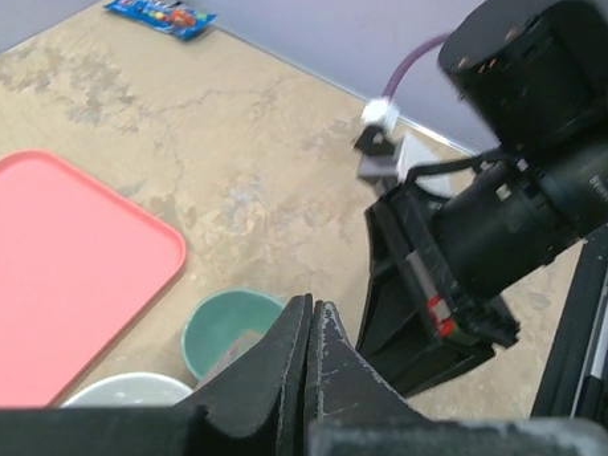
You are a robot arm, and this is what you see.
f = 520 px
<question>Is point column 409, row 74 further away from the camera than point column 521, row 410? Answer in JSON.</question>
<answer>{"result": true}</answer>
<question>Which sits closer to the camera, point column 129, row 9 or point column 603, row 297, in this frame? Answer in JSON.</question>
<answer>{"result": "point column 603, row 297"}</answer>
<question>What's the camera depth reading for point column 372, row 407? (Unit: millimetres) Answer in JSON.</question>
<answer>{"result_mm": 75}</answer>
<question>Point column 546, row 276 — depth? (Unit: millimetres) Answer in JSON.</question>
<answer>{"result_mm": 536}</answer>
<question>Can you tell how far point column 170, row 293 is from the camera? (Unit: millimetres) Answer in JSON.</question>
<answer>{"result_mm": 477}</answer>
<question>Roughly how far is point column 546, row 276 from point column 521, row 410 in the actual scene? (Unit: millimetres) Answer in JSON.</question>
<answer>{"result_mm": 158}</answer>
